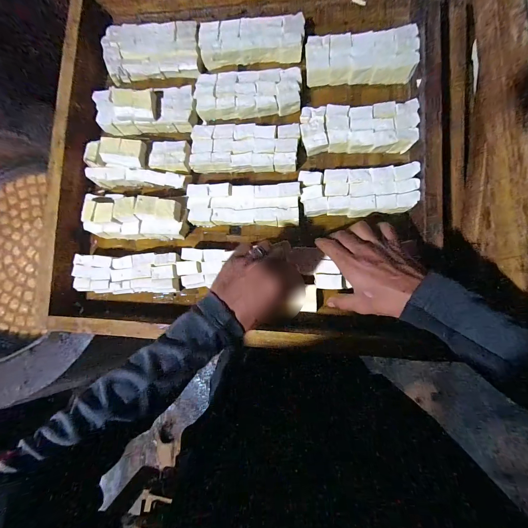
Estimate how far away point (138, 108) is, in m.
0.431
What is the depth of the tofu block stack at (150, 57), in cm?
47.1
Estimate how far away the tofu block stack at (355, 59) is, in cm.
41.9
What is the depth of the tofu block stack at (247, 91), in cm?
43.6
